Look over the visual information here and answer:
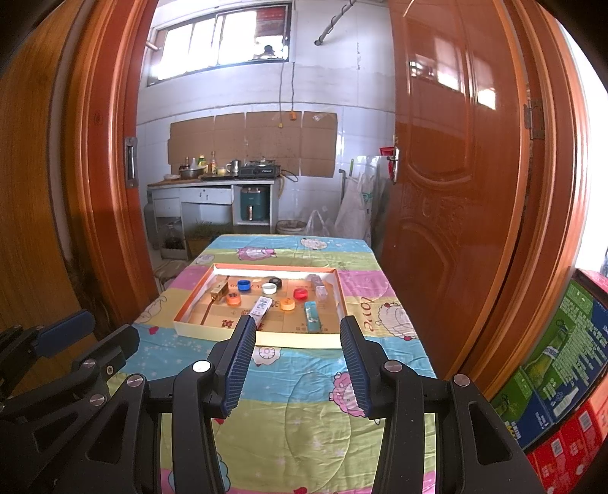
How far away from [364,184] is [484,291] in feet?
4.008

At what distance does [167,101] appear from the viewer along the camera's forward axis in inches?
73.96

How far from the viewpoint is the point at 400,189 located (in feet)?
3.367

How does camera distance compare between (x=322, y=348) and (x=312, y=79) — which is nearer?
(x=322, y=348)

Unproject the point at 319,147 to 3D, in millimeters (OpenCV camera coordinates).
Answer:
(190, -1094, 2081)

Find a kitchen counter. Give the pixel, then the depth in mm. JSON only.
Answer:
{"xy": [212, 182], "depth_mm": 1734}

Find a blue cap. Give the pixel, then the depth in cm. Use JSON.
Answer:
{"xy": [243, 284], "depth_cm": 50.8}

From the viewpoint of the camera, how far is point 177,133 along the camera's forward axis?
2.038 m

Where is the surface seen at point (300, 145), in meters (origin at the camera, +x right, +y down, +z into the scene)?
(0.010, -1.112, 2.080)

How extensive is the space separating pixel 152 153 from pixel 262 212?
1.617 metres

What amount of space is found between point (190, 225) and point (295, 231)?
3.304ft

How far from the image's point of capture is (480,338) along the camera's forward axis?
0.494m

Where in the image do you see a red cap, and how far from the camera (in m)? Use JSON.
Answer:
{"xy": [300, 293], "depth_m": 0.481}

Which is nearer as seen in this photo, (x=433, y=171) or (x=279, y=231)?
(x=433, y=171)

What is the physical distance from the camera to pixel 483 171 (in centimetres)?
44.3

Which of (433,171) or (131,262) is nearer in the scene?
(131,262)

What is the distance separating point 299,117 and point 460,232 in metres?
1.957

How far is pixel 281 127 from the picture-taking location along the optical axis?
201.6 centimetres

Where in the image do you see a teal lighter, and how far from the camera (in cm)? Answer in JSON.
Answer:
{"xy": [312, 315], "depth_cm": 41.7}

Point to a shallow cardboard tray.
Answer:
[261,336]

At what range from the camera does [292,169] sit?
2.174 m

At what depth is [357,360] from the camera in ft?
0.281

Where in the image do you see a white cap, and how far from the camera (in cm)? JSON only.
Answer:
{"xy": [269, 288], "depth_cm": 49.9}
